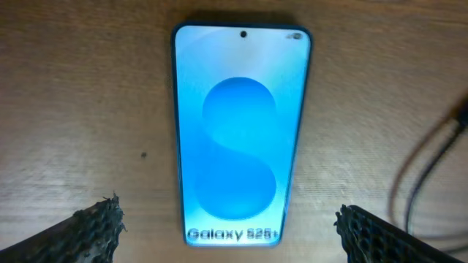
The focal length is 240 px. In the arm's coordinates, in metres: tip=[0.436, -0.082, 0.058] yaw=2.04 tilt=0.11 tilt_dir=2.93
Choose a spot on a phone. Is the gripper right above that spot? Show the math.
Phone: at (241, 62)
Going straight down, the gripper lands at: (226, 152)
Offset right in the image: about 0.008 m
Offset up in the image: about 0.054 m
Image right, in the arm's axes = (cos(yaw), sin(yaw)) = (cos(2.04), sin(2.04)) = (-0.452, 0.892)
Image up, in the arm's axes = (-sin(yaw), cos(yaw)) = (-0.892, -0.452)
Move = offset right * image right + offset up * image up = 0.008 * (-0.452, 0.892) + 0.054 * (-0.892, -0.452) = (-0.052, -0.017) m
New position = tip + move = (0.436, -0.082) + (-0.052, -0.017) = (0.384, -0.099) m
Distance to move = sqrt((-0.052)^2 + (-0.017)^2) = 0.055 m
Lined up (within 0.02 m)? 0.055 >= 0.02, so no
